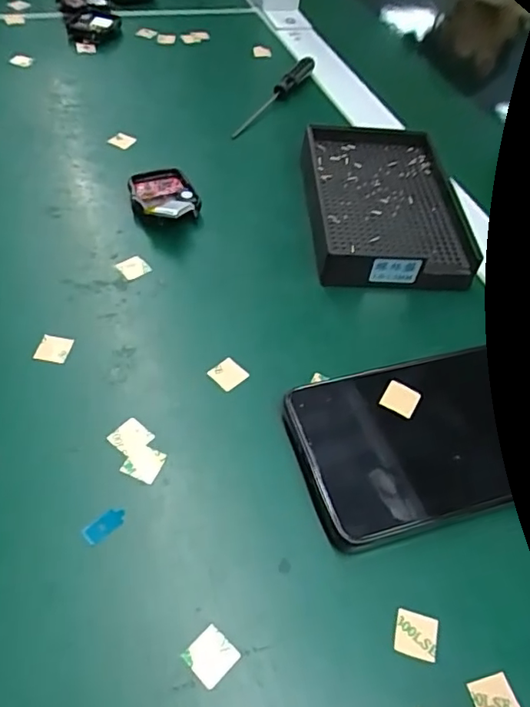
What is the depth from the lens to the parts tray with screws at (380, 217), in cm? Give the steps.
Opposite edges: (307, 209), (463, 210)
Real size across the line of sight: about 10.1 cm
Size in pixels = sqrt((463 - 307)^2 + (210 - 209)^2) = 156 px
Focal length: about 560 px
Distance = focal length * real size / size in pixels = 560 * 10.1 / 156 = 36.3 cm
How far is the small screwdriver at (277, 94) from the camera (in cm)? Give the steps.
Opposite edges: (232, 139), (313, 59)
Real size across the line of sight: about 9.1 cm
Size in pixels = sqrt((313 - 232)^2 + (139 - 59)^2) = 114 px
Distance = focal length * real size / size in pixels = 560 * 9.1 / 114 = 44.7 cm
